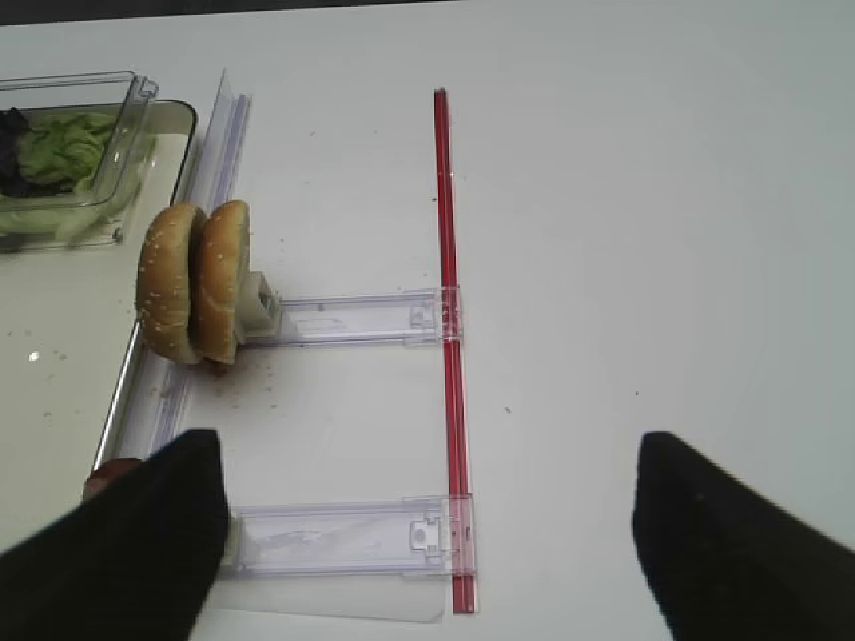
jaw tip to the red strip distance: 23.9 centimeters
